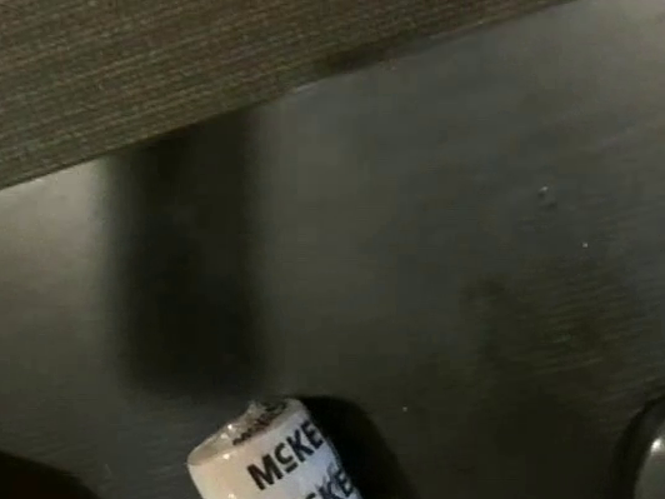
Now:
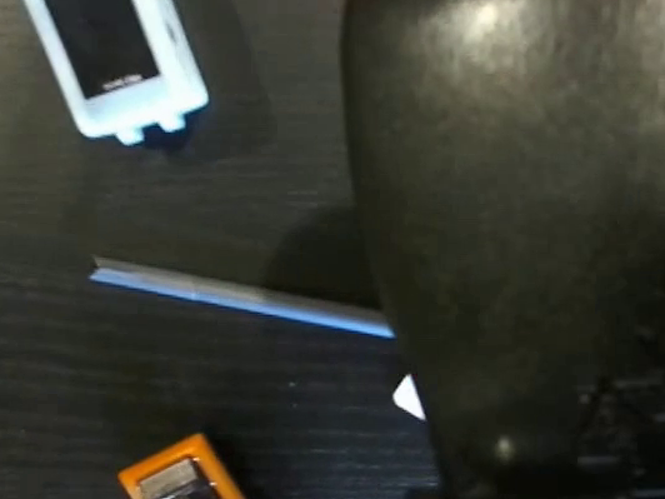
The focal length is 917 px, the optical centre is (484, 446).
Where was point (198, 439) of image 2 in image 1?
out of view
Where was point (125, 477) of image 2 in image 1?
out of view
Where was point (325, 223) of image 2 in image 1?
out of view
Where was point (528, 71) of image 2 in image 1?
out of view
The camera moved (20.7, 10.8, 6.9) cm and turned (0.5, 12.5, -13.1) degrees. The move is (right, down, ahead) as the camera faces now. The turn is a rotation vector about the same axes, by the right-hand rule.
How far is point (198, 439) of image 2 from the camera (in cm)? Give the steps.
Same point in image 1: out of view, so can't triangulate
Depth: about 33.3 cm
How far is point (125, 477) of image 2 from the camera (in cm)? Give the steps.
Same point in image 1: out of view, so can't triangulate
Depth: about 33.2 cm
